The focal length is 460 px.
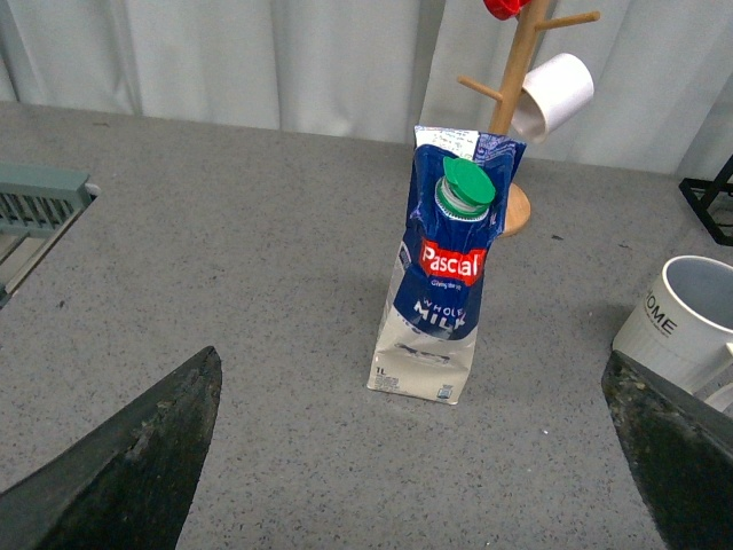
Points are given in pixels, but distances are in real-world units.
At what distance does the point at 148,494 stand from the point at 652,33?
68.5 cm

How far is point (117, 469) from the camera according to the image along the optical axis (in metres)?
0.066

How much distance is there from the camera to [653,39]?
54.4 cm

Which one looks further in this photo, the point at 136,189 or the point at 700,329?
the point at 136,189

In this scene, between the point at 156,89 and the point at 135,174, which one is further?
the point at 156,89

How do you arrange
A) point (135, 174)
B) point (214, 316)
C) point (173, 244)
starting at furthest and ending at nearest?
point (135, 174), point (173, 244), point (214, 316)

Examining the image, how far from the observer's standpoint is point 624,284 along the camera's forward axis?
1.601 feet

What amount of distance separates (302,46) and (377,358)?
44.3cm

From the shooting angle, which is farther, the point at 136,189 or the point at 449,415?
the point at 136,189

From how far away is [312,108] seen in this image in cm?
64.1

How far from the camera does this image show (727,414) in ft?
1.165

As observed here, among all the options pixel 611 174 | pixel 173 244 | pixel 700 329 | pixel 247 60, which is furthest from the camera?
pixel 611 174

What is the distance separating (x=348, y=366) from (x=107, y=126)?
518 mm

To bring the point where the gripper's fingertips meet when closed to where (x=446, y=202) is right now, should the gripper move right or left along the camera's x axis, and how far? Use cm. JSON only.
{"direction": "right", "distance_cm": 3.3}

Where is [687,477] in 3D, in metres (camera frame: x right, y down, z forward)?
(0.055, 0.033, 0.077)

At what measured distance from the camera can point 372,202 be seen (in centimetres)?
55.5

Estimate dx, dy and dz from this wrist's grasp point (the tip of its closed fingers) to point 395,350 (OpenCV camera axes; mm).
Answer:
(10, 29, 216)

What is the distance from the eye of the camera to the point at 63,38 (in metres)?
0.595

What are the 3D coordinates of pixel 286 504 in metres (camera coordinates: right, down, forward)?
(-0.052, 0.147, 0.301)

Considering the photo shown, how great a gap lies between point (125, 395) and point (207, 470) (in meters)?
0.094

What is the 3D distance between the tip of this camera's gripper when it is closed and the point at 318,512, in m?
0.242

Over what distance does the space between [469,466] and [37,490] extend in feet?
1.030

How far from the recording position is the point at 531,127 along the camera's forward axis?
50.2 cm

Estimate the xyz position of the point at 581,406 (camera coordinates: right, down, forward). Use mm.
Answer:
(178, 102, 375)

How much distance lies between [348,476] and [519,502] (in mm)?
120

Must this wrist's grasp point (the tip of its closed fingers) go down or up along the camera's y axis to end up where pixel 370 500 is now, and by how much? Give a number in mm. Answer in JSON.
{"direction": "down", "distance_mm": 129}

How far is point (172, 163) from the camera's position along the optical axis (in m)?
0.583
